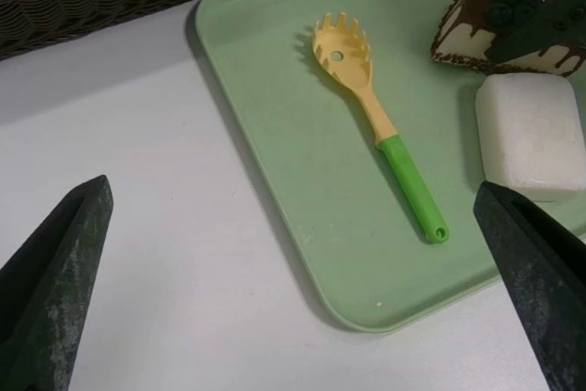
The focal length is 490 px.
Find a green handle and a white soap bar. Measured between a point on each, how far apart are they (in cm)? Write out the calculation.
Green handle: pixel (391, 146), depth ≈ 32.1 cm
White soap bar: pixel (530, 128), depth ≈ 31.5 cm
Difference across the image ≈ 8.9 cm
Depth difference = 32.1 - 31.5 = 0.6 cm
Straight-line distance = √(difference across the image² + depth difference²) = √(8.9² + 0.6²) = 8.9 cm
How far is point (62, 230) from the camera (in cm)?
10.0
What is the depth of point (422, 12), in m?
0.372
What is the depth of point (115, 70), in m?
0.343
